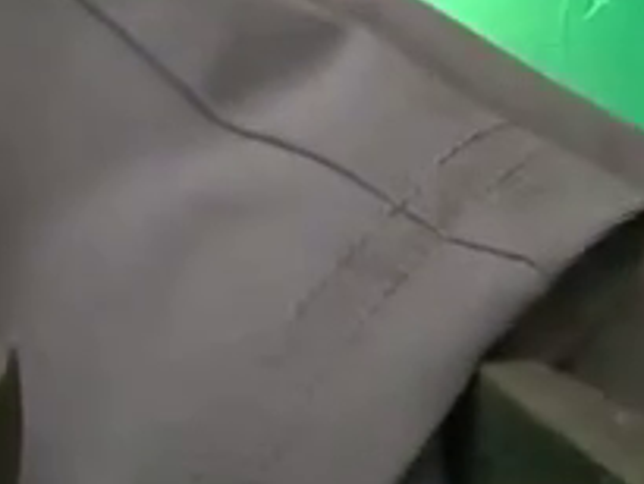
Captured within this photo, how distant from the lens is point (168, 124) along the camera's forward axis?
0.580 feet

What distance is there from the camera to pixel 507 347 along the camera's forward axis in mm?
149

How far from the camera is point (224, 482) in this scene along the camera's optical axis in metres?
0.14

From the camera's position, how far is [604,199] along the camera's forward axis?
0.512ft

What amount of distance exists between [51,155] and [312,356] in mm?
63

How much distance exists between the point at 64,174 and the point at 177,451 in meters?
0.06

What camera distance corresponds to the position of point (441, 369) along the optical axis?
14.1 cm

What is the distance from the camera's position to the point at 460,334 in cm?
14.3

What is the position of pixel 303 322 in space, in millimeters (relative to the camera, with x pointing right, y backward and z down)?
(-3, -151, 12)

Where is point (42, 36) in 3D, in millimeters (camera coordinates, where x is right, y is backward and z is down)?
(-52, -184, -39)

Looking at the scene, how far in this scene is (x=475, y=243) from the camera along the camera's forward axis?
0.15 meters

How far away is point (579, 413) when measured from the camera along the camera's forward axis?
0.09m

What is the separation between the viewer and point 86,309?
0.538ft

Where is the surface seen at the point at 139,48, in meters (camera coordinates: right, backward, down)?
(-0.033, -0.182, -0.035)
